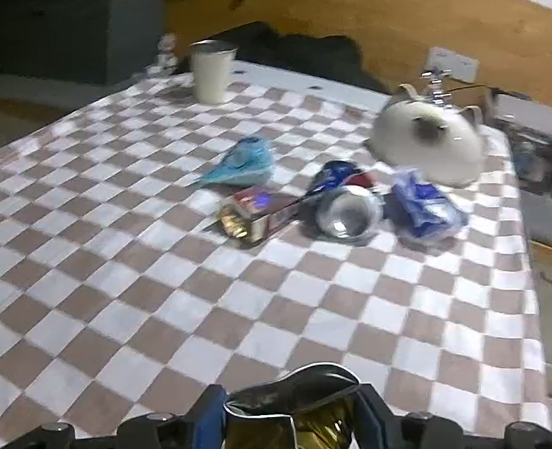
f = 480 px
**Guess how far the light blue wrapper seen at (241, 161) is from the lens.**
Estimated at 549 mm.

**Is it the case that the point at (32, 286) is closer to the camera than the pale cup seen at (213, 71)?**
yes

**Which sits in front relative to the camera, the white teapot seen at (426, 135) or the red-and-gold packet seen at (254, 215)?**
That's the red-and-gold packet.

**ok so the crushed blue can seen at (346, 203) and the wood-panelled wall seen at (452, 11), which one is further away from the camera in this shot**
The farther one is the wood-panelled wall.

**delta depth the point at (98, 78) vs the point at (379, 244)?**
1046 mm, approximately.

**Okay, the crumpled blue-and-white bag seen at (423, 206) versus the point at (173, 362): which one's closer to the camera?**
I'd say the point at (173, 362).

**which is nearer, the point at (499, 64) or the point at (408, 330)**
The nearer one is the point at (408, 330).

